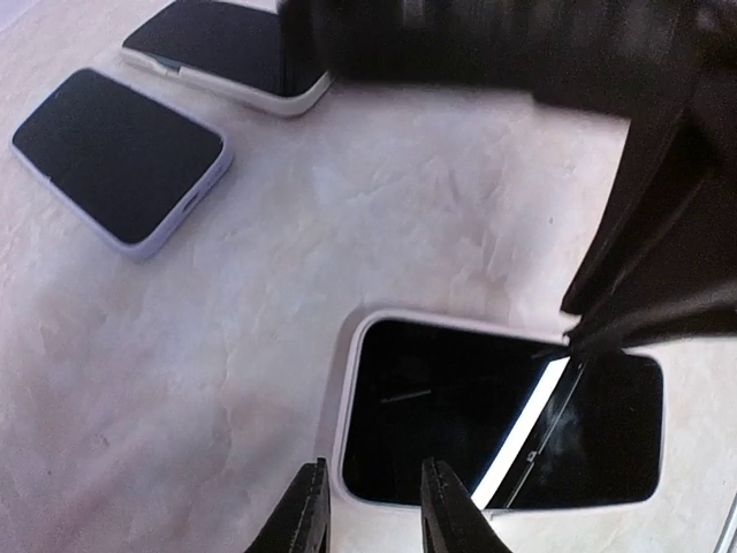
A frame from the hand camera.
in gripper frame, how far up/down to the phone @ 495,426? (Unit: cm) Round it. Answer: 3 cm down.
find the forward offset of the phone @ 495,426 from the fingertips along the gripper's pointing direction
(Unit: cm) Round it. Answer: Approximately 5 cm.
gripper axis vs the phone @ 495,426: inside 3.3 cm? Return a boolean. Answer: False
